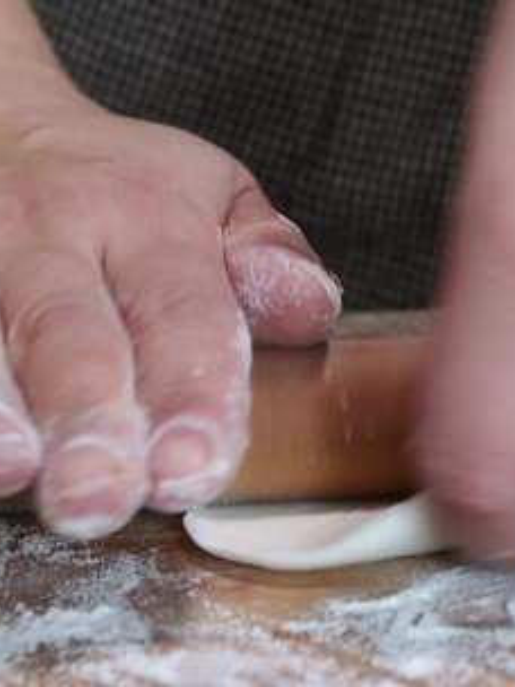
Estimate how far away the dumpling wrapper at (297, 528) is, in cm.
52.8
